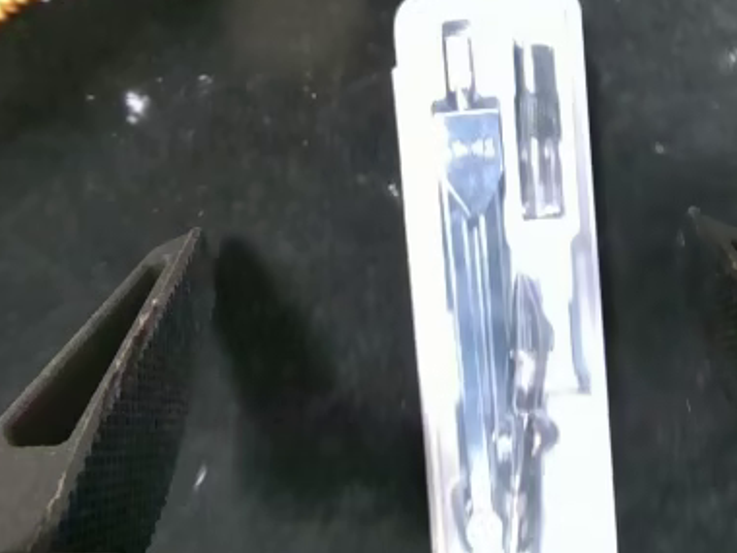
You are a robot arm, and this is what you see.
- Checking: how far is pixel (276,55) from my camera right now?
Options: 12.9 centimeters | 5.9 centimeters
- 12.9 centimeters
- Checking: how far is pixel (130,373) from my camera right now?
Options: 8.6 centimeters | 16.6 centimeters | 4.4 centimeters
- 8.6 centimeters
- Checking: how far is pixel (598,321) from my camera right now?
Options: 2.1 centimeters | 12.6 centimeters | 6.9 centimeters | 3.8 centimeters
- 12.6 centimeters
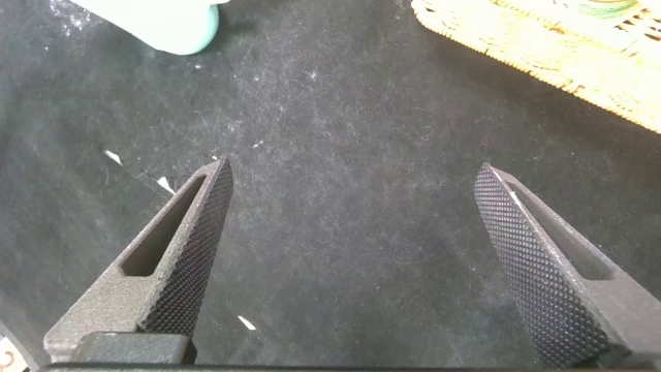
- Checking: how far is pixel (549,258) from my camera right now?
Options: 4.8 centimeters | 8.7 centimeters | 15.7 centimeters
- 8.7 centimeters
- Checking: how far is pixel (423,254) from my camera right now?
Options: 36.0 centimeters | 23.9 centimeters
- 23.9 centimeters
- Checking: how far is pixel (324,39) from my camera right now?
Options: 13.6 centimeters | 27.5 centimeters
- 27.5 centimeters
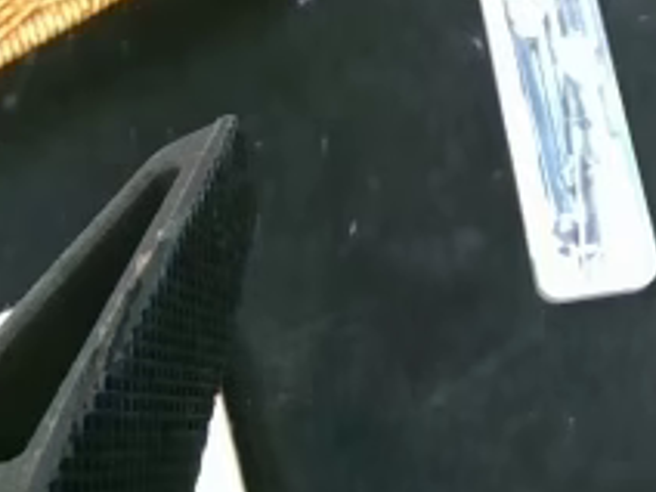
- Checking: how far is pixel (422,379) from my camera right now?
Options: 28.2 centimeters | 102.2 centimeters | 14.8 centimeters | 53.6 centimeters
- 28.2 centimeters
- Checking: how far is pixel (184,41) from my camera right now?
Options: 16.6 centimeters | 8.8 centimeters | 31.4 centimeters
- 31.4 centimeters
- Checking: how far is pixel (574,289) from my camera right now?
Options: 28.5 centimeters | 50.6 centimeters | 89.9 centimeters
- 28.5 centimeters
